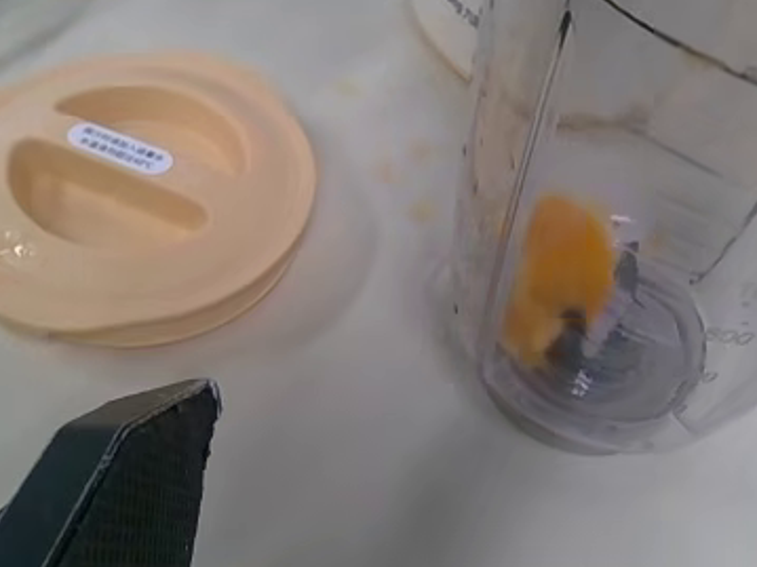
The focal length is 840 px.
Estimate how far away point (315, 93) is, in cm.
35.3
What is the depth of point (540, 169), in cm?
19.0
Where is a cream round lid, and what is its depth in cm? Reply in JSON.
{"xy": [127, 194], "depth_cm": 28.6}
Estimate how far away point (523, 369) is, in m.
0.255
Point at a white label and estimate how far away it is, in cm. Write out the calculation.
Pixel: (123, 150)
Opposite edges: (69, 130), (170, 168)
Span in the image = sqrt((170 - 69)**2 + (168 - 130)**2) = 108 px
Physical span ~ 3.8 cm
Depth = focal length * physical span / span in the image = 840 * 3.8 / 108 = 29.6 cm
